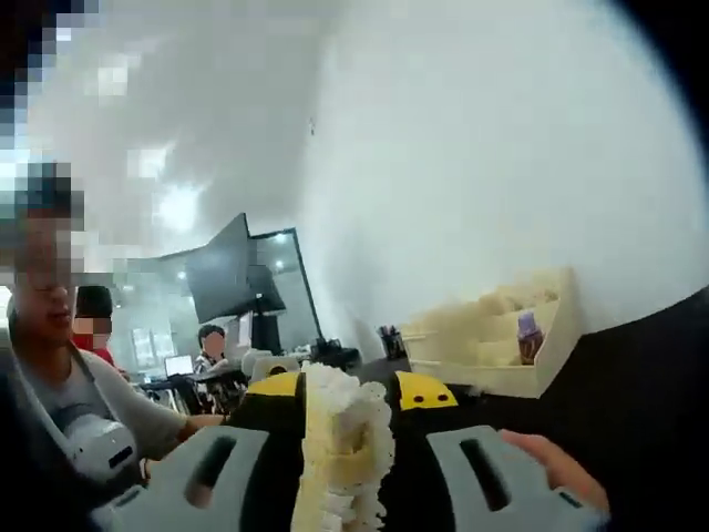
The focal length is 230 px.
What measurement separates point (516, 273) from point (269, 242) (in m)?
2.81

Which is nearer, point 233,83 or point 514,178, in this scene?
point 514,178

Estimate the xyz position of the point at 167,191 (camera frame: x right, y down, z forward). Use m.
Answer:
(-1.769, -0.715, 1.656)

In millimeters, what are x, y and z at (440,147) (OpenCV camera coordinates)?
(228, -304, 522)

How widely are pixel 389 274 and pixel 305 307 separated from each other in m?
1.96

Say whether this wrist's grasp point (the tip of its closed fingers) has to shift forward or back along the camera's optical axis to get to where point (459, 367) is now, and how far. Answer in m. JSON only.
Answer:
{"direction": "forward", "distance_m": 0.192}

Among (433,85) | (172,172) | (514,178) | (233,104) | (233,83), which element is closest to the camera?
(514,178)

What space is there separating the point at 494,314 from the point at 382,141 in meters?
0.68

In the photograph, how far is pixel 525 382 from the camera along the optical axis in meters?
0.20

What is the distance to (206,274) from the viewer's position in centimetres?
97.4

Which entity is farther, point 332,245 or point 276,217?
point 276,217

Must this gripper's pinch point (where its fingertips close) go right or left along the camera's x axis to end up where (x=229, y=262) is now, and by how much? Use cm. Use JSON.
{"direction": "left", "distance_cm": 50.9}

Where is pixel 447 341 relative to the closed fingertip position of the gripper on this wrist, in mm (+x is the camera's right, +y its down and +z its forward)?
(152, 76, 239)

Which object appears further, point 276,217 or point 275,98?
point 276,217

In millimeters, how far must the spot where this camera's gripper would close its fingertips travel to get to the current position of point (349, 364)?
1508

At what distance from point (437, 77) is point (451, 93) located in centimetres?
7.6

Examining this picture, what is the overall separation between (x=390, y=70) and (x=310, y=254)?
1908 mm

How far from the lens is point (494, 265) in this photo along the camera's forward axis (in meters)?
0.45

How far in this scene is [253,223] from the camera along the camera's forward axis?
8.523ft

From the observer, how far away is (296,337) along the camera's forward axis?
2591mm

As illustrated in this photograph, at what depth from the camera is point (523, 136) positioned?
0.30 m

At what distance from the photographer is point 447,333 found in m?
0.37

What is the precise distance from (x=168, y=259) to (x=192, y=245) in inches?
16.18

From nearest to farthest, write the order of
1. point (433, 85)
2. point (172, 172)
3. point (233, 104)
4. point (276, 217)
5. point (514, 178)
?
point (514, 178), point (433, 85), point (233, 104), point (172, 172), point (276, 217)

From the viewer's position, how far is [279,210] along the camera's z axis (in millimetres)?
2539

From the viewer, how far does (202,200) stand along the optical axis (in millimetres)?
1957

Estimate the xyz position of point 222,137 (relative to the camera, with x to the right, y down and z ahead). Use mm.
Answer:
(-1020, -1002, 1438)
